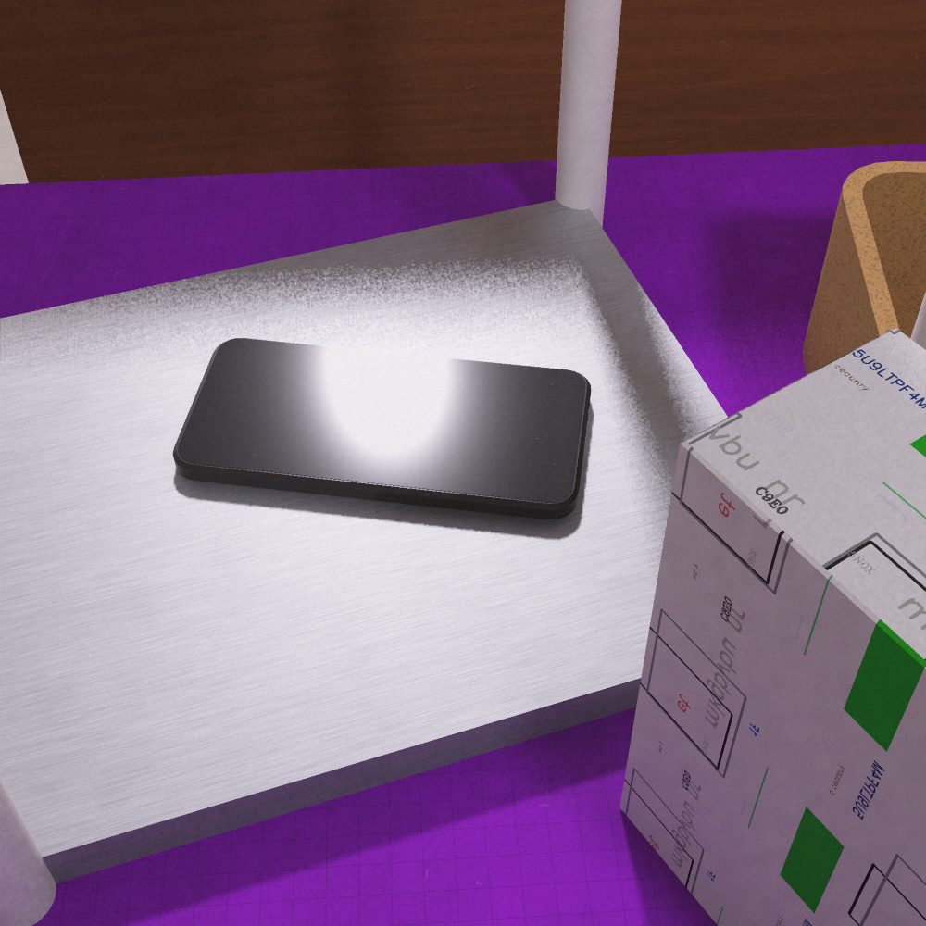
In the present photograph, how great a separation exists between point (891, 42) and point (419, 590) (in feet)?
1.772

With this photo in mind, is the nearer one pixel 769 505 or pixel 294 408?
pixel 769 505

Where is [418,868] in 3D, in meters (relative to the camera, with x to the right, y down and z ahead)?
(-0.013, 0.116, 0.376)

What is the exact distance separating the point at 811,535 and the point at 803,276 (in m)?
0.322

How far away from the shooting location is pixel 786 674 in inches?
10.83

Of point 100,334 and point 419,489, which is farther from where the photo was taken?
point 100,334

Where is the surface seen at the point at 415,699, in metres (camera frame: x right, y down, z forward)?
(-0.014, 0.071, 0.395)

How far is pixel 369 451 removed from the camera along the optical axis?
453 mm

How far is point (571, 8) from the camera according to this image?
1.624ft

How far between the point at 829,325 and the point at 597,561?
0.131 m

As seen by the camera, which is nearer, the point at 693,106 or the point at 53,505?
the point at 53,505

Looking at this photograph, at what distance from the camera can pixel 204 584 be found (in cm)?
42.5

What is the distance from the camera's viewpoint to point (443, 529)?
44.0cm

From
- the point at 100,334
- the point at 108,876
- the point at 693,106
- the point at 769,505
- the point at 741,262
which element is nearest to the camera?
the point at 769,505

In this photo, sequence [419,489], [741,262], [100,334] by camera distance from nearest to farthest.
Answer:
[419,489], [100,334], [741,262]

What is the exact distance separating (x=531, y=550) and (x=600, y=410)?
0.231 ft

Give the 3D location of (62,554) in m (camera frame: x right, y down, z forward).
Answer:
(-0.133, 0.030, 0.434)

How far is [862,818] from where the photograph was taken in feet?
0.899

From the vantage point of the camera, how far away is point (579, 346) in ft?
1.641

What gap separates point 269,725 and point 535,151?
527mm

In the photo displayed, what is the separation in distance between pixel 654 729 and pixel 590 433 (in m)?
0.149

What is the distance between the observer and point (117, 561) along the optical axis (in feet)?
1.416

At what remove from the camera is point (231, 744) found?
385 mm
